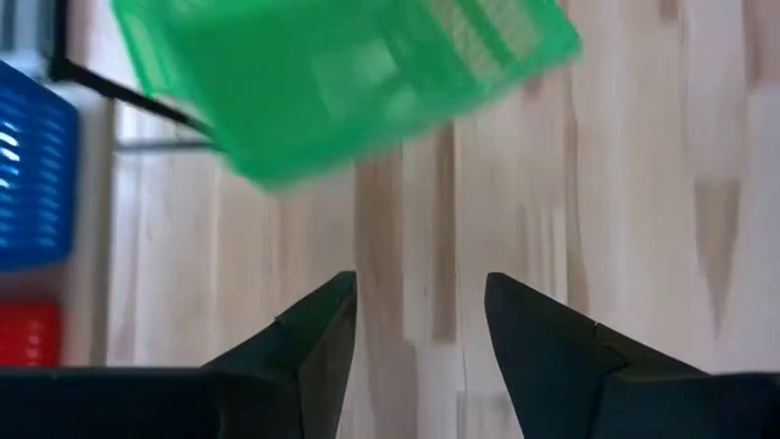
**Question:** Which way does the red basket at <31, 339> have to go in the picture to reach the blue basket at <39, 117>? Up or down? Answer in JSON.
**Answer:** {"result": "up"}

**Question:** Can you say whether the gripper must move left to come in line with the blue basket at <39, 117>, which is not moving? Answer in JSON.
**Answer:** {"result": true}

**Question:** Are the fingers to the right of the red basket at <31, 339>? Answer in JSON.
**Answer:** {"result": true}

